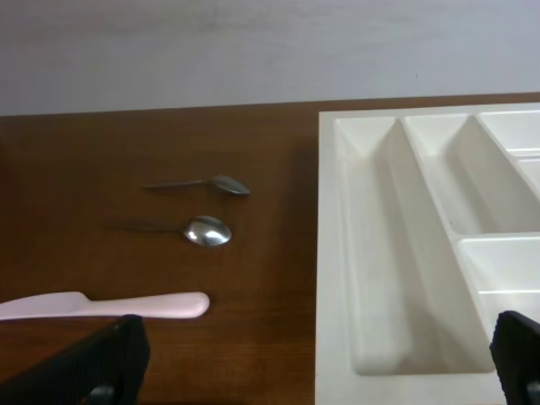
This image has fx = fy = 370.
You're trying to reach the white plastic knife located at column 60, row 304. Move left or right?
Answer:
Left.
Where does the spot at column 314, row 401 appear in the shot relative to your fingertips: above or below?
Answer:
Below.
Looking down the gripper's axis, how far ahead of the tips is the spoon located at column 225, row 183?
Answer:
29.1 cm.
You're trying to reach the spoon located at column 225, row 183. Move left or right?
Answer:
Left.
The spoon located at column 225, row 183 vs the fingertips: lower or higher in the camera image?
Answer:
Higher.
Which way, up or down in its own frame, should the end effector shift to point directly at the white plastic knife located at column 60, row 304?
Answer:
Down.
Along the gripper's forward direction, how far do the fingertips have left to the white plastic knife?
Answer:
14.5 cm.
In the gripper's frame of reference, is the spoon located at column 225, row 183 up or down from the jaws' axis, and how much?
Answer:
Down: 8.2 cm.
